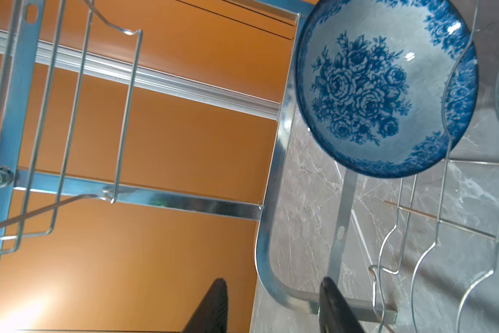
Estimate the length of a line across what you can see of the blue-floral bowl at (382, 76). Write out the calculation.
Physical span ≈ 11.9 cm
Edges: (296, 92), (476, 57)
Span in the image = √((476 - 296)² + (92 - 57)²) = 183 px
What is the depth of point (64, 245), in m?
0.623
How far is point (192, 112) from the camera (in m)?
0.740
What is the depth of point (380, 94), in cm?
19.0
